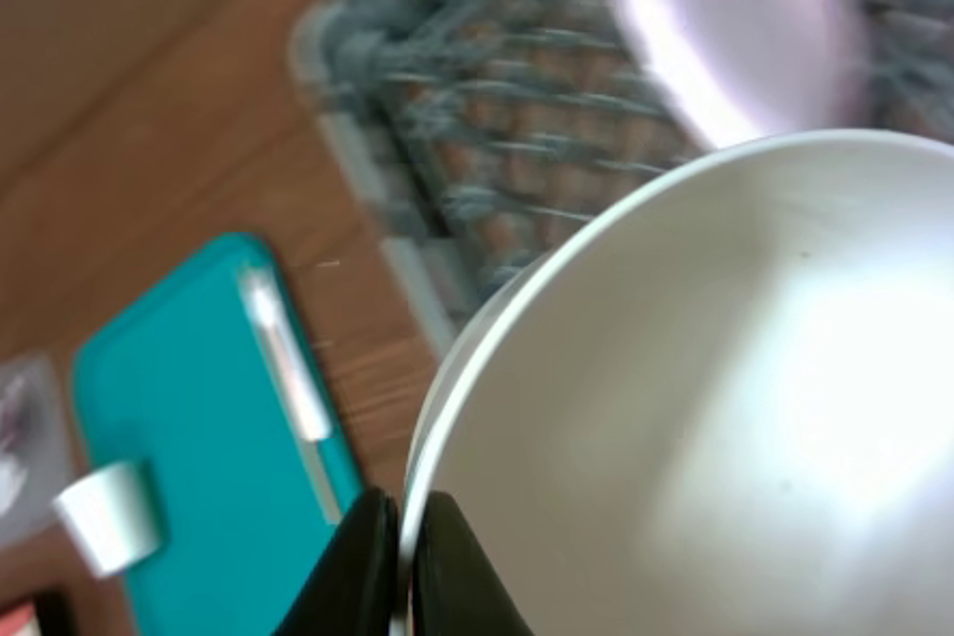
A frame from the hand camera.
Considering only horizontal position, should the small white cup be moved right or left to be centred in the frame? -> right
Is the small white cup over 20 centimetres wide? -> no
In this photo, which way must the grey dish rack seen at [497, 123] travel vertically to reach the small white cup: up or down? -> down
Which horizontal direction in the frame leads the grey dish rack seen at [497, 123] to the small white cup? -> left
